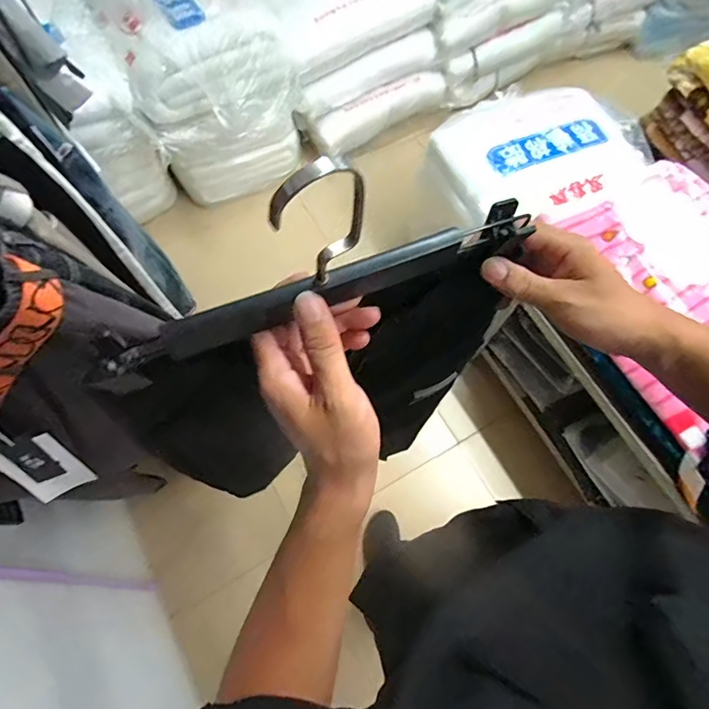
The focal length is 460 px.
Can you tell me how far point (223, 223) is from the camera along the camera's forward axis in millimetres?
1984

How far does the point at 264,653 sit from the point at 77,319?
369 millimetres

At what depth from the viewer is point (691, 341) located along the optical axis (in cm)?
32.4

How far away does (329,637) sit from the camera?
0.32 metres

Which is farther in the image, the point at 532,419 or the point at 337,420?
the point at 532,419

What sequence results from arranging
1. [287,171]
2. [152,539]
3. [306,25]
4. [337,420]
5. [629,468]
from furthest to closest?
[287,171]
[306,25]
[152,539]
[629,468]
[337,420]

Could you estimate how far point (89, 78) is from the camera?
1.33m

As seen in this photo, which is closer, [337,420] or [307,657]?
[337,420]

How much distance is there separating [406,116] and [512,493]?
1.62 meters

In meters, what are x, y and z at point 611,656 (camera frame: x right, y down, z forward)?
(0.145, 0.170, 0.259)

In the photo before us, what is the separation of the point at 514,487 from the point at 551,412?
0.973 feet

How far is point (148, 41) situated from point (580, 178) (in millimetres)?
1305

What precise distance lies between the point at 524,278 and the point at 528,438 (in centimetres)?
129.3

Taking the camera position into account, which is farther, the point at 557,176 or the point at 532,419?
the point at 532,419

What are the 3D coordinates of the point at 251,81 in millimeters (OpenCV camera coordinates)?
(-331, -877, 1478)

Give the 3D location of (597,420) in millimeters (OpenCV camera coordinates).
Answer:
(692, 189, 1312)

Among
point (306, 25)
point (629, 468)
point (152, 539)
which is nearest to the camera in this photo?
point (629, 468)

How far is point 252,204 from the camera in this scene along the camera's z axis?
1954 mm

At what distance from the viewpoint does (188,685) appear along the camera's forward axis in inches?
41.41

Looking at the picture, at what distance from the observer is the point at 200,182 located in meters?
1.77

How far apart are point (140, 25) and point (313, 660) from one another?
166.0 centimetres

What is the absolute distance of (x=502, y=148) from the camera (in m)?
1.32

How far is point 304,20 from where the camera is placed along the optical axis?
62.46 inches
